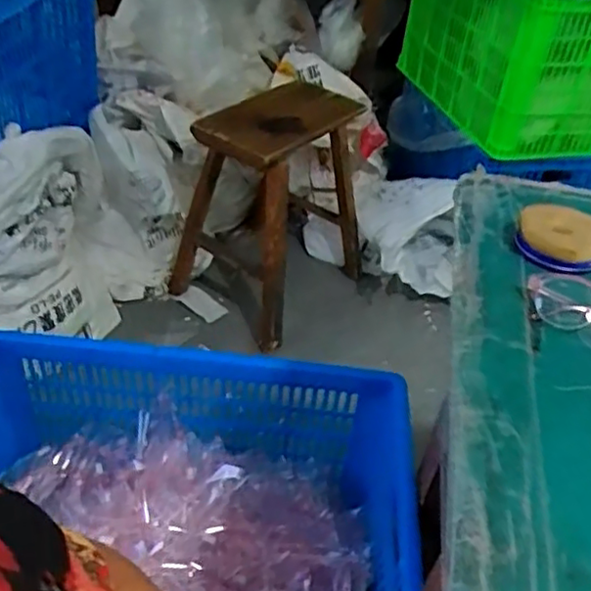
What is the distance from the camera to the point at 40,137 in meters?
1.158

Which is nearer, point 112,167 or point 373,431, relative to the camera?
point 373,431

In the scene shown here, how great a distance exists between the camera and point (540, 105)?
1.477 meters

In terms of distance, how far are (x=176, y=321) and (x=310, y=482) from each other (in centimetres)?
60.7

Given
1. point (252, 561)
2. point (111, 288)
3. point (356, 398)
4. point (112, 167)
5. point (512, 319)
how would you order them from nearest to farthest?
point (512, 319) < point (252, 561) < point (356, 398) < point (112, 167) < point (111, 288)

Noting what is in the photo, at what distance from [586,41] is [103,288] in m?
1.208

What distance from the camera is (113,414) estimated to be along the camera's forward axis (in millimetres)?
1050

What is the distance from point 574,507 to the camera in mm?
375

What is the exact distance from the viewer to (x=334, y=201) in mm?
1762

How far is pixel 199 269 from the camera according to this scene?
5.536 ft

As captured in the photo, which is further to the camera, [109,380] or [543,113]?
[543,113]

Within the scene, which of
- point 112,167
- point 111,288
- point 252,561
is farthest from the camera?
point 111,288

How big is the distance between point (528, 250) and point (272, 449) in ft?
2.156

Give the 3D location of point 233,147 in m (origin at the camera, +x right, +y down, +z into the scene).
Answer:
(-0.121, -0.289, 1.280)

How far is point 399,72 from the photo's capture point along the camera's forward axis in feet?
7.295

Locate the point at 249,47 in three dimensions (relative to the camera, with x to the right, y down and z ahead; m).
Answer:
(-0.128, -0.686, 1.814)

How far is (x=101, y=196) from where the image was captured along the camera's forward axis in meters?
1.489

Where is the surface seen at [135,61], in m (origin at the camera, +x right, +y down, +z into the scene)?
(-0.397, -0.582, 1.632)

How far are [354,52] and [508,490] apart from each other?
6.071 feet

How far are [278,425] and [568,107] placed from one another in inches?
40.07

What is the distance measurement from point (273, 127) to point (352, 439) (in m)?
0.684

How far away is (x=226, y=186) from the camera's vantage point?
5.522 feet
